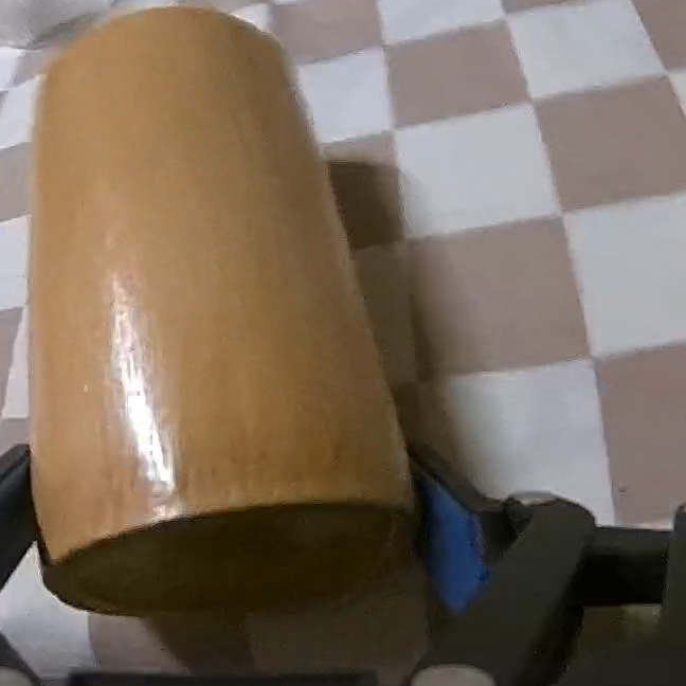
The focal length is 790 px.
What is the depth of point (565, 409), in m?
0.15
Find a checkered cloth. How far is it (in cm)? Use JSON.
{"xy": [530, 84], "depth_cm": 20.3}
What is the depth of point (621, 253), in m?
0.17
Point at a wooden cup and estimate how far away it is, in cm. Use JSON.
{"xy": [202, 295], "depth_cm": 11.9}
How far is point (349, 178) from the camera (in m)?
0.21
